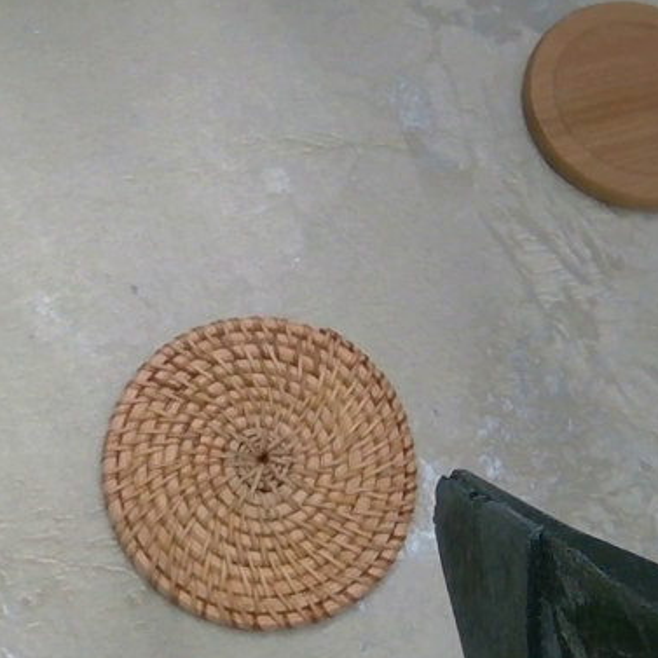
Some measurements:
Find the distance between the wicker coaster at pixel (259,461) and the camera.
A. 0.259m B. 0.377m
A.
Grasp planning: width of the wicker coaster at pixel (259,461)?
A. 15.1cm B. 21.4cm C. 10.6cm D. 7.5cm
C.
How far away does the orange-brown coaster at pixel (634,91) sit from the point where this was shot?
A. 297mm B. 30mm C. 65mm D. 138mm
A.
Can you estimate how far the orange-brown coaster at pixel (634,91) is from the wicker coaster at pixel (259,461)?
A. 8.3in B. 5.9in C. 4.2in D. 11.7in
A.
